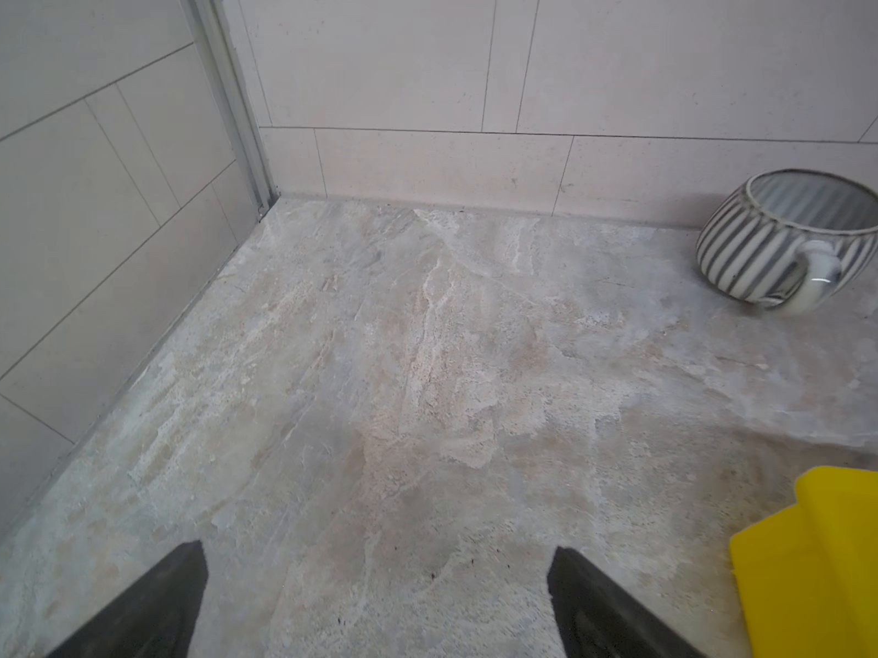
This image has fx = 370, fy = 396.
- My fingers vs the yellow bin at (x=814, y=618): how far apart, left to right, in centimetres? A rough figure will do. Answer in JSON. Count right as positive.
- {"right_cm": 18}
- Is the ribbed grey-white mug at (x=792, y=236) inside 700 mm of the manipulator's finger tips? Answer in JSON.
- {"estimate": true}
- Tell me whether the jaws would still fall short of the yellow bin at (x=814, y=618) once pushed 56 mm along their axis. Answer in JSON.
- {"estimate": false}
